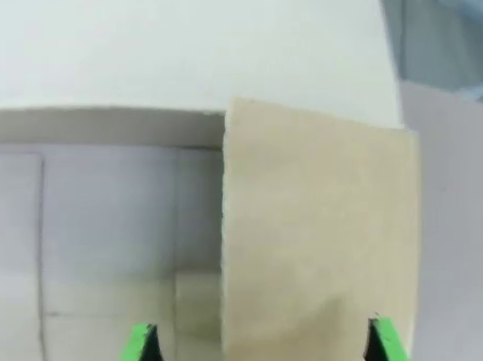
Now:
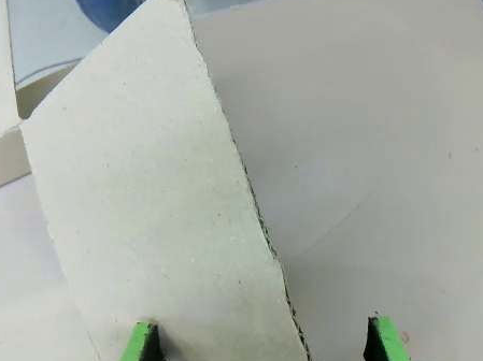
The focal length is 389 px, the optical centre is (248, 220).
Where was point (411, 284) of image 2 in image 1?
out of view
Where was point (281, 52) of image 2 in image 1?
[479, 146]
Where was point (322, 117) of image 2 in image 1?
out of view
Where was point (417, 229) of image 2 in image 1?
out of view
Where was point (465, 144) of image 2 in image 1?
out of view
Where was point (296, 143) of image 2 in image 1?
[471, 220]
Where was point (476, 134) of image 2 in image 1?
out of view
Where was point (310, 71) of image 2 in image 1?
out of view
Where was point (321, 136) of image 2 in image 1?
out of view
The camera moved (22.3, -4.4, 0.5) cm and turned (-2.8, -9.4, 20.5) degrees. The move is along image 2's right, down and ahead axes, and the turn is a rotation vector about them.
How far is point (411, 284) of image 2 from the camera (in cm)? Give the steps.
Match in image 1: out of view, so can't triangulate
Depth ≈ 30.9 cm
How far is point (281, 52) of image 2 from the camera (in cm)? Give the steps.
Match in image 1: (479, 146)
Lens distortion: too large to triangulate
Depth ≈ 29.9 cm
